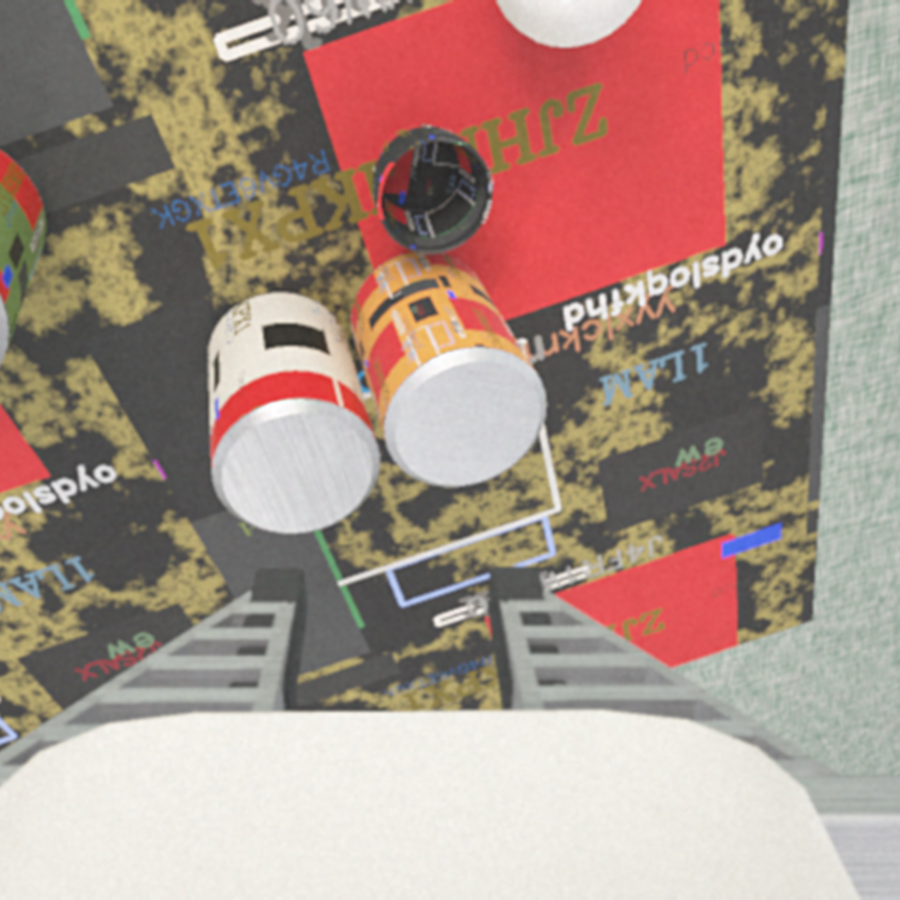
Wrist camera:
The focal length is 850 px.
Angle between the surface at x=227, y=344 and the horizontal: 90°
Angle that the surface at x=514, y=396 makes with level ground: 0°
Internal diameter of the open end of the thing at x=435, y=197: 0.051 metres
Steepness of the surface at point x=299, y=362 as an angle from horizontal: 90°
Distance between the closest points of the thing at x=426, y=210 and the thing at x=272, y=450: 0.057 metres
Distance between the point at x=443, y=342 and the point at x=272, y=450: 0.086 metres
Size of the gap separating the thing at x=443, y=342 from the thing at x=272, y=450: 0.004 metres
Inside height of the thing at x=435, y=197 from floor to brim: 0.037 metres
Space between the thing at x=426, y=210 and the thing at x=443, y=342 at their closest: 0.014 metres
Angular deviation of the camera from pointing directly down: 39°
